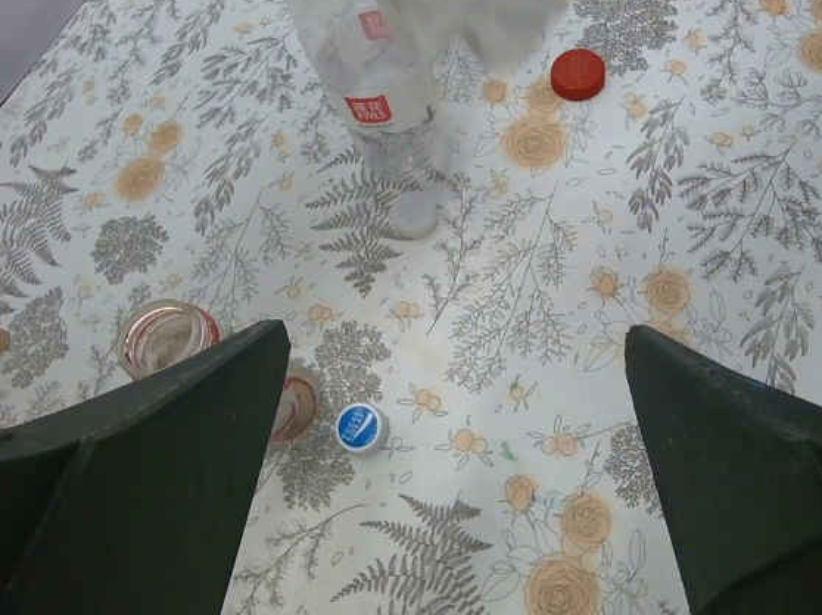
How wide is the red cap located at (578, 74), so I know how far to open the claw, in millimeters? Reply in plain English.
The width of the red cap located at (578, 74) is 38 mm.
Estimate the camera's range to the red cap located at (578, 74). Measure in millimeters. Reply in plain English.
From the viewpoint of this photo, the red cap located at (578, 74) is 422 mm away.
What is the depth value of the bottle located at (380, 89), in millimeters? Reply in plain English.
From where the picture was taken, the bottle located at (380, 89) is about 323 mm away.
